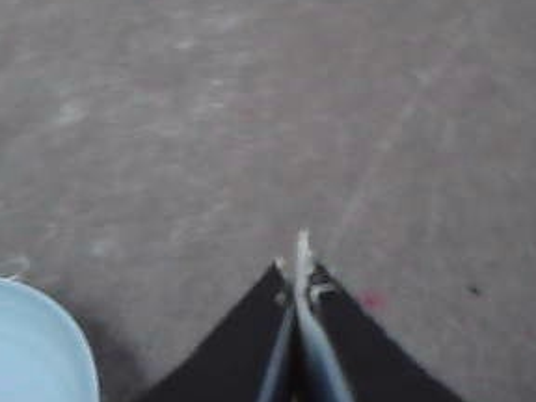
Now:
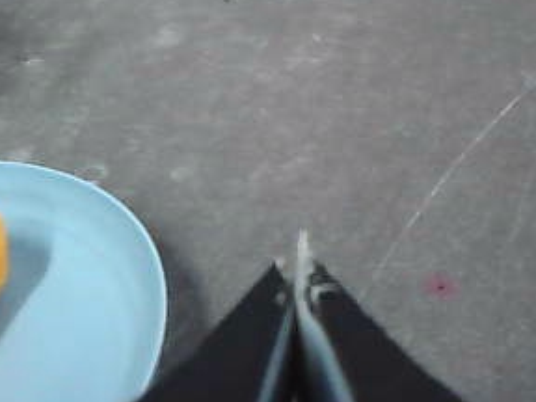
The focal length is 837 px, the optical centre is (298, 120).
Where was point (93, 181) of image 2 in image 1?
[15, 276]
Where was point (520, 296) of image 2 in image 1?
[445, 293]
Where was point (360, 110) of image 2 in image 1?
[268, 145]
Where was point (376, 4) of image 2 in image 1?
[269, 36]
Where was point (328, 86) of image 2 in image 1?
[234, 128]
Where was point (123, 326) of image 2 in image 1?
out of view
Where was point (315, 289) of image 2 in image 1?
on the gripper
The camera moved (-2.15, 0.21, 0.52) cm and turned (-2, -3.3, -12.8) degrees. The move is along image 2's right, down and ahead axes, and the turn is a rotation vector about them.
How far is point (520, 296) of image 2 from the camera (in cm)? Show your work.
Same point in image 1: (445, 293)
Lens distortion: small
Corrected for the turn = (445, 293) rotated by (2, 3.3, 12.8) degrees = (454, 298)
Shift in x = 454 - 520 = -66 px
Pixels from centre = 454 - 298 = 156 px
Depth = (focal length * move right - pixels from centre * move ahead) / shift = (837 * (-2.15) - 156 * 0.52) / (-66) = (-1799.55 - 81.12) / (-66) = -1880.67 / (-66) = 28.5 cm
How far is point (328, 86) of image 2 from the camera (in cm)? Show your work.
Same point in image 1: (234, 128)
Lens distortion: small
Corrected for the turn = (234, 128) rotated by (2, 3.3, 12.8) degrees = (285, 90)
Shift in x = 285 - 328 = -43 px
Pixels from centre = 285 - 298 = -13 px
Depth = (focal length * move right - pixels from centre * move ahead) / shift = (837 * (-2.15) - (-13) * 0.52) / (-43) = (-1799.55 - (-6.76)) / (-43) = -1792.79 / (-43) = 41.7 cm
